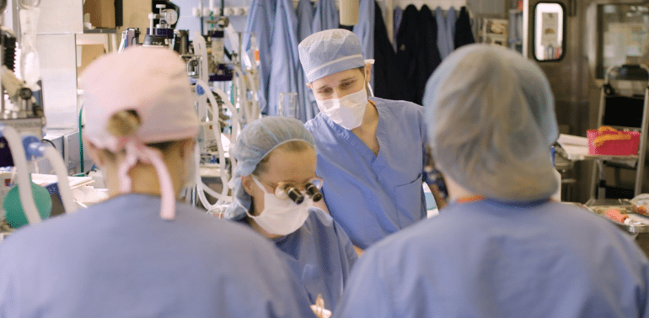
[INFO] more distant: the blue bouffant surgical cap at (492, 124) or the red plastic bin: red plastic bin
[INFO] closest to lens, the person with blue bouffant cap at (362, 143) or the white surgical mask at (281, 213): white surgical mask
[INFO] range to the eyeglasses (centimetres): 218
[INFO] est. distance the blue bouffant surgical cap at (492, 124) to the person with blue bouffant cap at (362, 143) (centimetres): 109
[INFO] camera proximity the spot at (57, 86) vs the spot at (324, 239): spot at (324, 239)
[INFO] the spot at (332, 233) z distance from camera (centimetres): 235
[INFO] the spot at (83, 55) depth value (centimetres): 409
